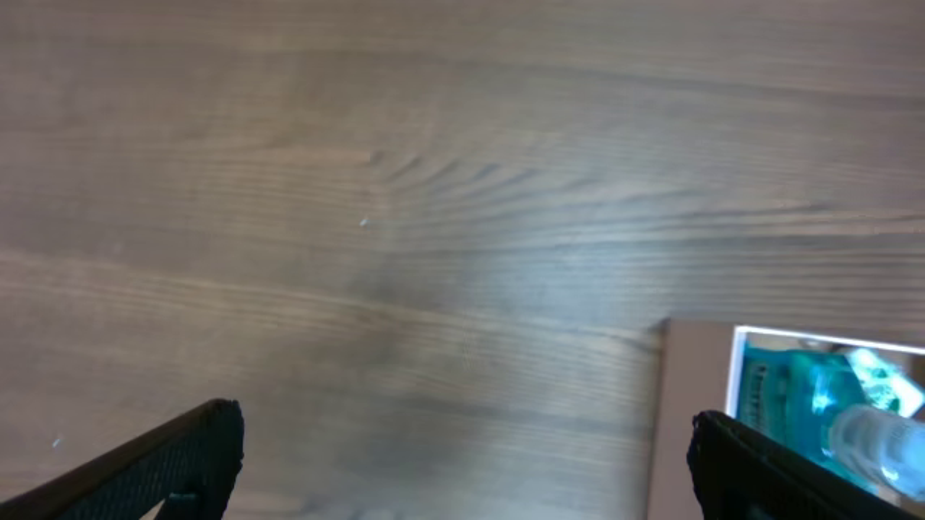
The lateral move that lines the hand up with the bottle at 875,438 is seventeen centimetres to the right.
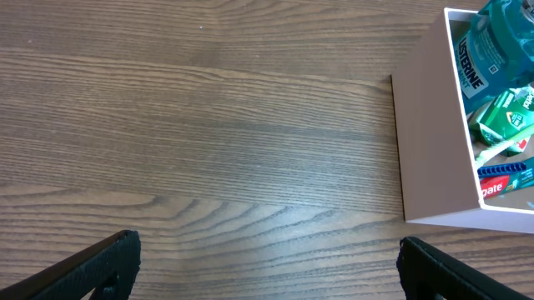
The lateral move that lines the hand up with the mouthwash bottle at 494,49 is eighteen centimetres to the right.
